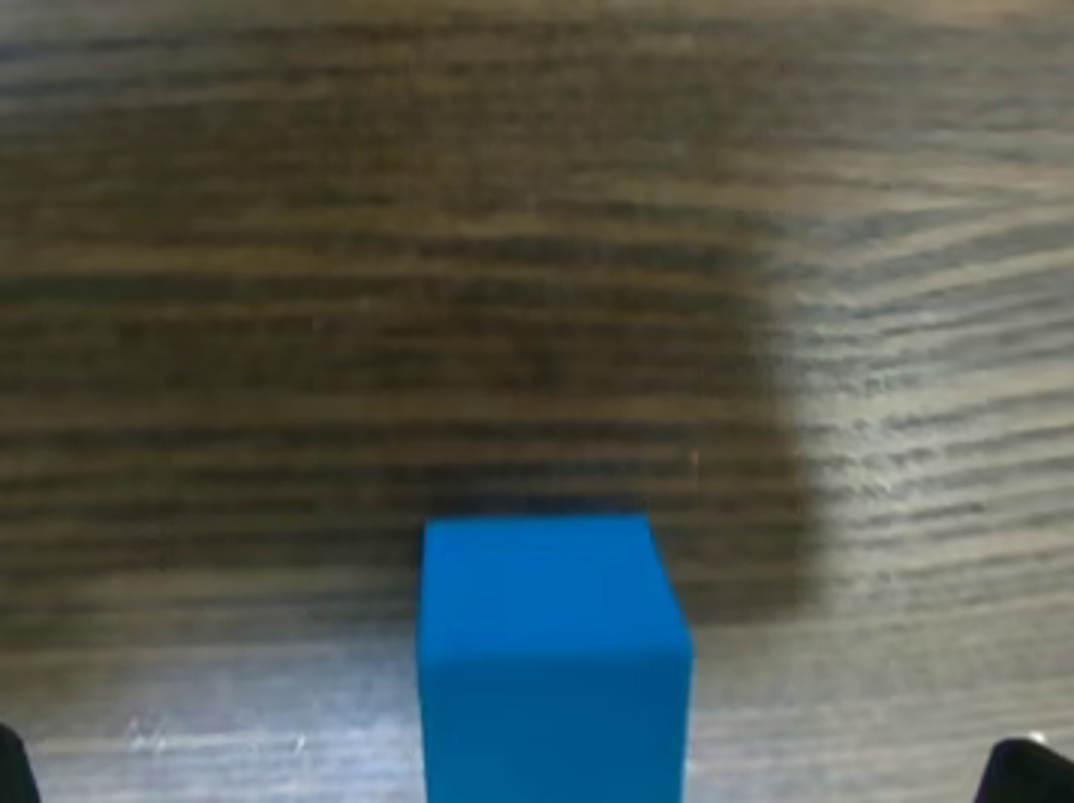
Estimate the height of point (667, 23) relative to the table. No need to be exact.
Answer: Roughly 0 centimetres.
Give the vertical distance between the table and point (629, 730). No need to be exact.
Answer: Roughly 3 centimetres.
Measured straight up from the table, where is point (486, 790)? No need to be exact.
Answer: Roughly 3 centimetres.
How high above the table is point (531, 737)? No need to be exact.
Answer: Roughly 3 centimetres.
